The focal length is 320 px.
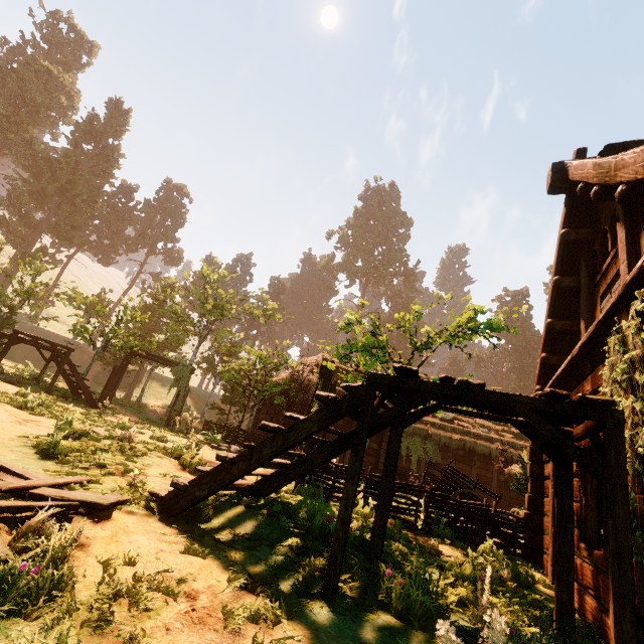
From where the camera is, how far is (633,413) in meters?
3.21

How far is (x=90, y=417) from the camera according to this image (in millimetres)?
10836

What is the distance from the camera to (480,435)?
19.2m

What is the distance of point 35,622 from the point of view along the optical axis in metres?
1.91

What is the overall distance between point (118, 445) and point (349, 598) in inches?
230

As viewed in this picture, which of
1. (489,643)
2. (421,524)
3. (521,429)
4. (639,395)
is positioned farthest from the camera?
(421,524)

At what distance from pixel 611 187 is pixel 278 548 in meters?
6.53

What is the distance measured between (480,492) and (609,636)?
55.3ft

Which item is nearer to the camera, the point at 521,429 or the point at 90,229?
the point at 521,429

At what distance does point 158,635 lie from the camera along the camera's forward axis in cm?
203

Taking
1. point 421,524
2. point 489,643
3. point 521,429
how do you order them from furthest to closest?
1. point 421,524
2. point 521,429
3. point 489,643

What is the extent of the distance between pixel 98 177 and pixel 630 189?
5594 cm

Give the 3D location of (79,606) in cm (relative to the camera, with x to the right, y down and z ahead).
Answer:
(-157, 184, 209)

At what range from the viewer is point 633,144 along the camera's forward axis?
480 centimetres

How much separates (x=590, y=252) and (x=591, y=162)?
8.27 ft

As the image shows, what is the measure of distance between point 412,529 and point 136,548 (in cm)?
645

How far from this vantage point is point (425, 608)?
2979mm

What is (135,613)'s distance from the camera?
2.08m

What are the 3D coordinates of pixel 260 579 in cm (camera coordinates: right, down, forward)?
(-54, 226, 283)

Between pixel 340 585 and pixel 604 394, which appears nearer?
pixel 340 585

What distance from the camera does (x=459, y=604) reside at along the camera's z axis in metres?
3.58

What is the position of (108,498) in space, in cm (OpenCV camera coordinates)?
(-232, 192, 349)

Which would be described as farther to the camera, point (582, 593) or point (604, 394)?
point (582, 593)
